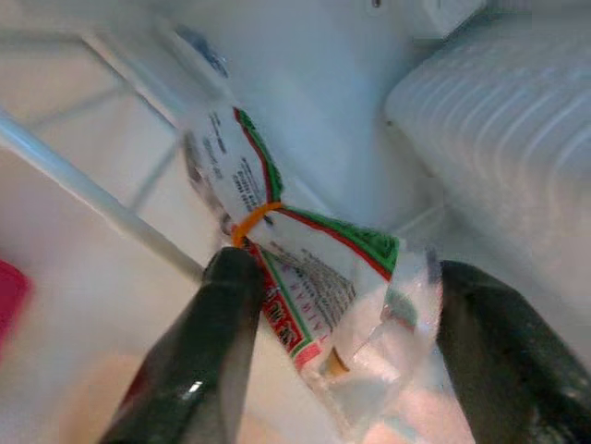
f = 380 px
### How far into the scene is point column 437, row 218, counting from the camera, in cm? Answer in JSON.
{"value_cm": 37.2}

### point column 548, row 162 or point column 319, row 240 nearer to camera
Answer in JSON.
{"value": "point column 319, row 240"}

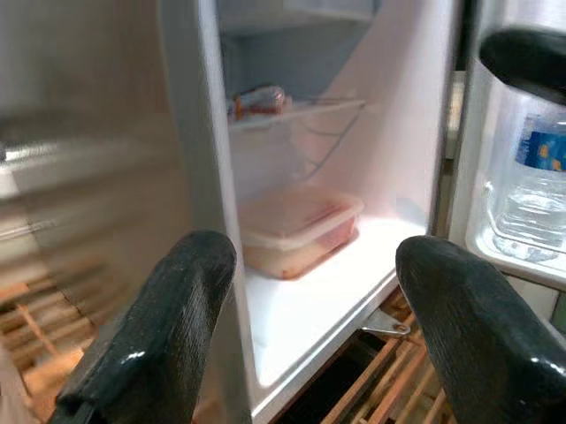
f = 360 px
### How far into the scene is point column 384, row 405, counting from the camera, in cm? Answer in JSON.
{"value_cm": 32.6}

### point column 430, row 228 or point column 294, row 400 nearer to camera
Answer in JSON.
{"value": "point column 294, row 400"}

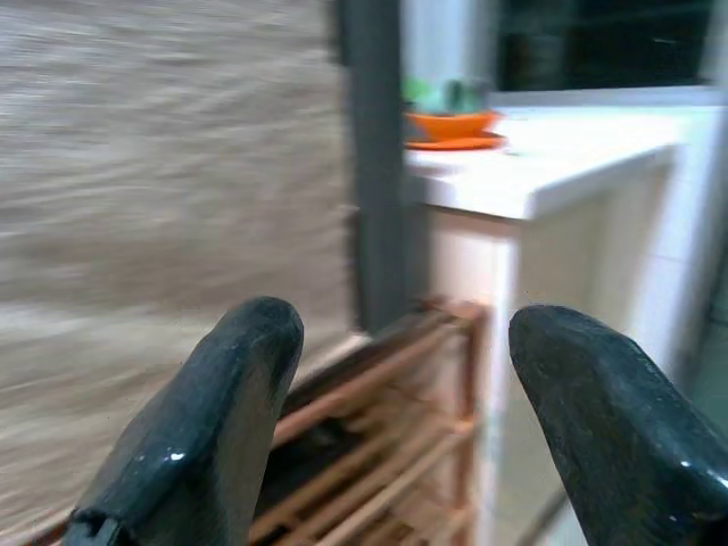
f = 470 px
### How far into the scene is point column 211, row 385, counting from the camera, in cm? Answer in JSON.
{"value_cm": 6.5}

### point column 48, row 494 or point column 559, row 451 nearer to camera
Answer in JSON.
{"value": "point column 559, row 451"}

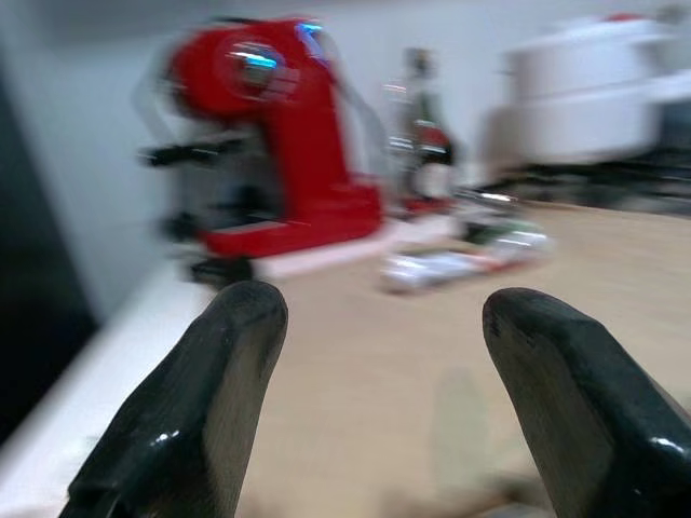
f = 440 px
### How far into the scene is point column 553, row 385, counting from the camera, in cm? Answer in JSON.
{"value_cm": 7.3}

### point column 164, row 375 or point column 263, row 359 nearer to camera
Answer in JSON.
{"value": "point column 164, row 375"}

